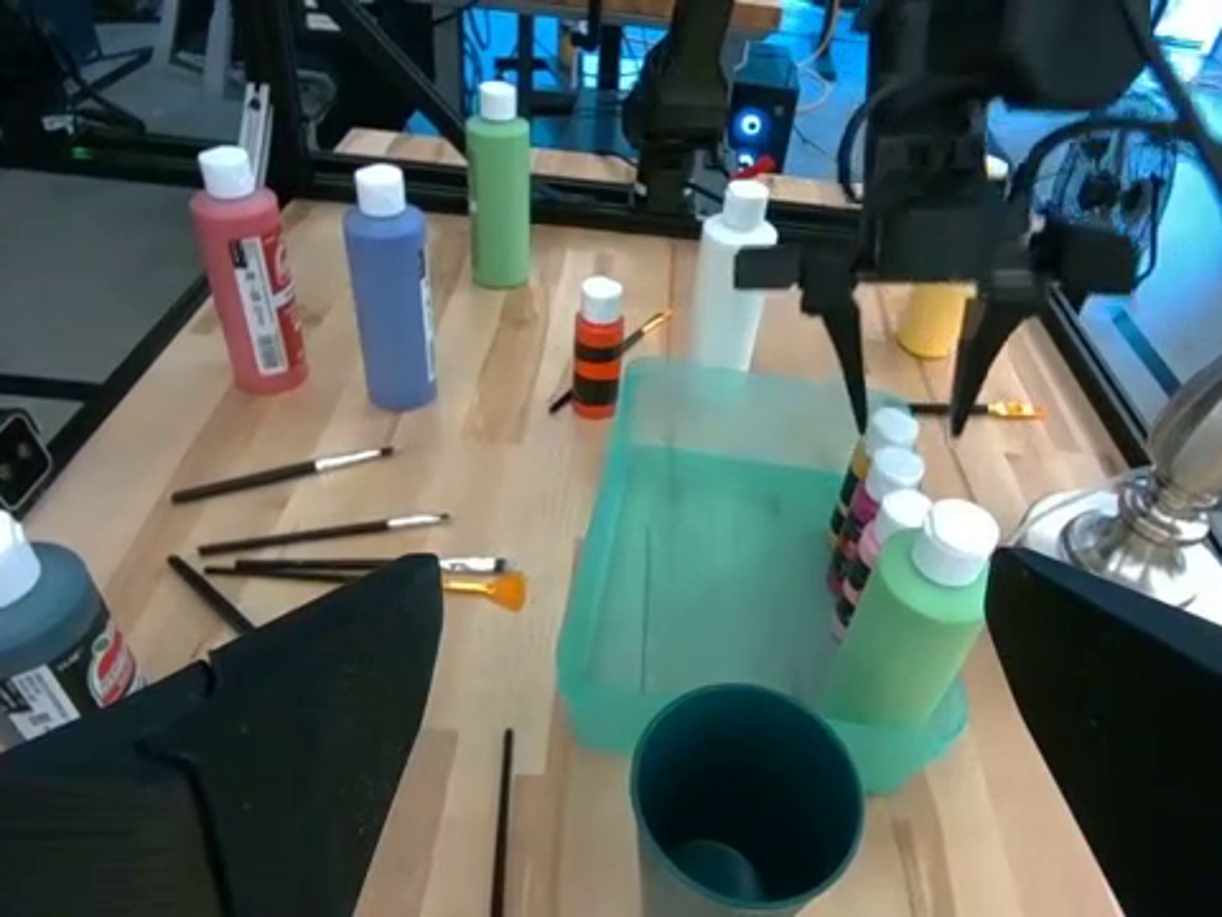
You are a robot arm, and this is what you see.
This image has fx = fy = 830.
quick one: does the white bottle at (726, 309) move right or left to get to the red bottle at (235, 205)?
(A) left (B) right
A
If the dark green cup at (744, 785) were pushed to the small paint bottle at (596, 355), would it move closer to the viewer or farther from the viewer?
(A) closer (B) farther
B
Getting the red bottle at (235, 205) to the dark green cup at (744, 785) means moving it which way on screen, right or left?
(A) right (B) left
A
Hey, the place where the white bottle at (726, 309) is: how would the small paint bottle at (596, 355) have to move to get there, in the camera's left/right, up/down and forward/back?
(A) left: 0.089m, then down: 0.032m, then forward: 0.007m (B) right: 0.089m, then down: 0.032m, then forward: 0.007m (C) right: 0.089m, then up: 0.032m, then forward: 0.007m (D) left: 0.089m, then up: 0.032m, then forward: 0.007m
C
